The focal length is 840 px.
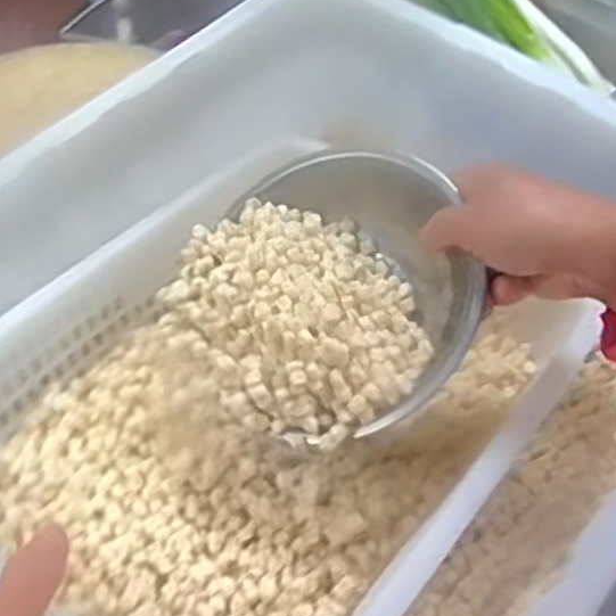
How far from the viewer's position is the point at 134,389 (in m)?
0.526

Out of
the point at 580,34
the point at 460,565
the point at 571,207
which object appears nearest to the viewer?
the point at 571,207

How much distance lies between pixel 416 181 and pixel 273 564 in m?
0.215

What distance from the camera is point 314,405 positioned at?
0.419m

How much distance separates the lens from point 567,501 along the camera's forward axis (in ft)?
1.637

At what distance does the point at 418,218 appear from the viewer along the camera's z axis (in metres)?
0.462

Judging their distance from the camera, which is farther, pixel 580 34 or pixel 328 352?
pixel 580 34

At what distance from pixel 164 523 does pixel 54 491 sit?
64 millimetres

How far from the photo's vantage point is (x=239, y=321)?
442 millimetres

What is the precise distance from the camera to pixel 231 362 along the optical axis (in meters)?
0.441

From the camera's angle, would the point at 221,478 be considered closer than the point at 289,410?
No

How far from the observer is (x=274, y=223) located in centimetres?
47.2

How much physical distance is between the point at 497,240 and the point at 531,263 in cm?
1.9

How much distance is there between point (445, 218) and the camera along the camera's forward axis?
1.382 feet

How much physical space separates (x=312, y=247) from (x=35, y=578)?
8.46 inches

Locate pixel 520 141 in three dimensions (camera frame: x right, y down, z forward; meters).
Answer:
(0.139, -0.108, 0.538)

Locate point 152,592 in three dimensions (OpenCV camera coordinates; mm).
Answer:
(-80, 146, 455)

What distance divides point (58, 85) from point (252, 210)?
1.541 ft

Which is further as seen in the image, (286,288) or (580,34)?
(580,34)

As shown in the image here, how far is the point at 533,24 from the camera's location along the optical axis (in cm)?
91.8

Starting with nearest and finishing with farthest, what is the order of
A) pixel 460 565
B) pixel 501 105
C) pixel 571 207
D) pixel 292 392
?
1. pixel 571 207
2. pixel 292 392
3. pixel 460 565
4. pixel 501 105

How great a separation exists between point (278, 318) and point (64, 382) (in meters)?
0.173

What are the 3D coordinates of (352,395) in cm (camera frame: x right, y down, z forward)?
(2.2, 4.2, 41.3)
